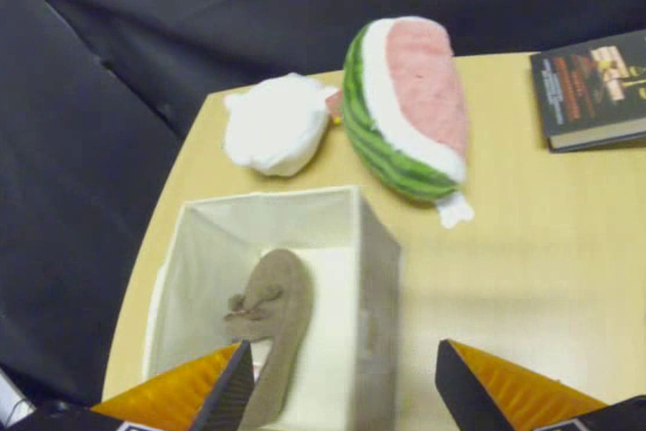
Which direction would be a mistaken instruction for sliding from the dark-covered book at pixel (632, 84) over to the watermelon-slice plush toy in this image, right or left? right
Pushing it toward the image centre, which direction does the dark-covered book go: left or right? left
